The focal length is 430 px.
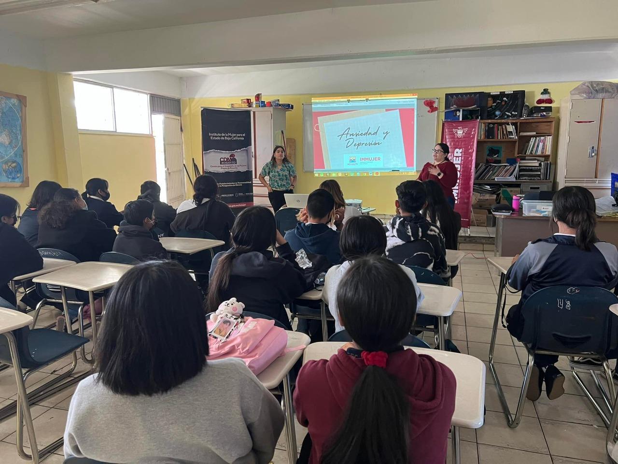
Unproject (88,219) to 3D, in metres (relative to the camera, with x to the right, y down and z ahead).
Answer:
(-1.54, -0.09, 3.00)

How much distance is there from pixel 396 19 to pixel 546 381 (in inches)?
130

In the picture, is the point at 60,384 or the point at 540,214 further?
the point at 540,214

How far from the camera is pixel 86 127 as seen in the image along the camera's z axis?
6.10m

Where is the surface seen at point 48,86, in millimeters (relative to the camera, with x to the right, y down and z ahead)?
(-3116, -1735, 5141)

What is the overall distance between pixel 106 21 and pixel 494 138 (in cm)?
548

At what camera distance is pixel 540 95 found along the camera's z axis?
21.4ft

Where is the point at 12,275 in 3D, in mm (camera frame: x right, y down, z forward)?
(-1669, 246, 2422)

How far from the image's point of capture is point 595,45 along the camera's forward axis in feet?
19.9

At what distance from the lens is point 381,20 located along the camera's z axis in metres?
4.03

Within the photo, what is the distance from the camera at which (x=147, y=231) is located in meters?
2.98

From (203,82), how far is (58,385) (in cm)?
658

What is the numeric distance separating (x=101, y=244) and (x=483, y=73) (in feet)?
20.1

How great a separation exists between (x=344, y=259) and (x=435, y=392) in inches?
55.0

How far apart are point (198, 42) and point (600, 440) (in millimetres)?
4667

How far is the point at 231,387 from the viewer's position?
3.05ft

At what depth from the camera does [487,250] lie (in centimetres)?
577

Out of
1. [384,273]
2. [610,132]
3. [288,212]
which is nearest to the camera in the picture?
[384,273]

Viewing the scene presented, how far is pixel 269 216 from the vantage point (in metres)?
1.91

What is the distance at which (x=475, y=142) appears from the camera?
656 centimetres

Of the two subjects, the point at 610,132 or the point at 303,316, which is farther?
the point at 610,132

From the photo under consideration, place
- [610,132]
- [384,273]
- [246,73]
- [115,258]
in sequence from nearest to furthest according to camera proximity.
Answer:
[384,273], [115,258], [610,132], [246,73]

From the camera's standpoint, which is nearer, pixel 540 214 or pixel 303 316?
pixel 303 316
